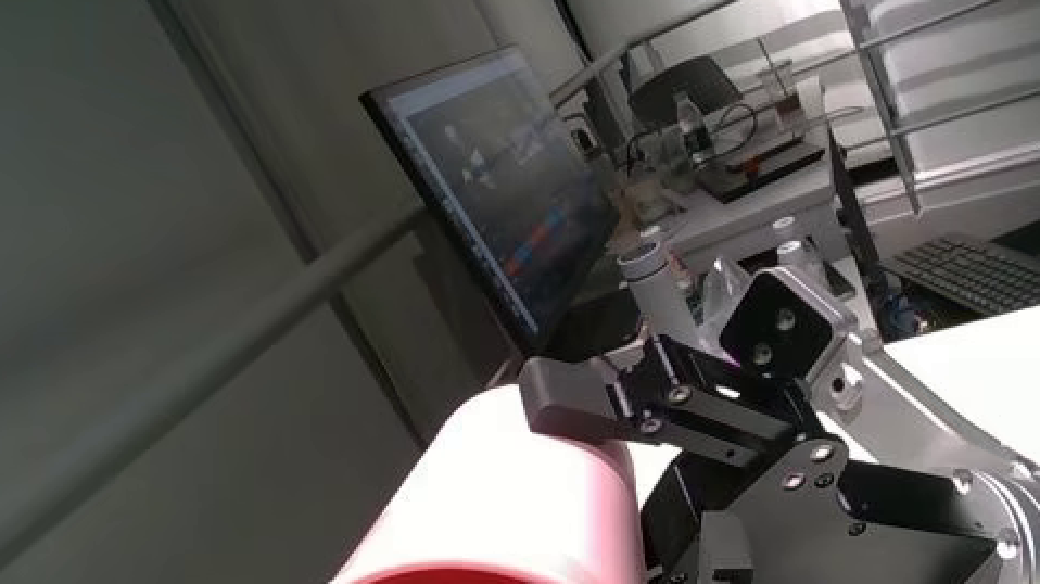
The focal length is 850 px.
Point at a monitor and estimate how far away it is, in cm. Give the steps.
Position in the image: (474, 131)
Opposite edges: (437, 70), (574, 292)
Size in the image = sqrt((574 - 437)**2 + (292 - 70)**2) = 261 px
True size ~ 35.8 cm
Distance from the camera = focal length * true size / size in the image = 850 * 35.8 / 261 = 116.6 cm
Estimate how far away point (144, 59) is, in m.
1.193
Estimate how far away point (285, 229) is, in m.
1.354
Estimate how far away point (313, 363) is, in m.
1.280
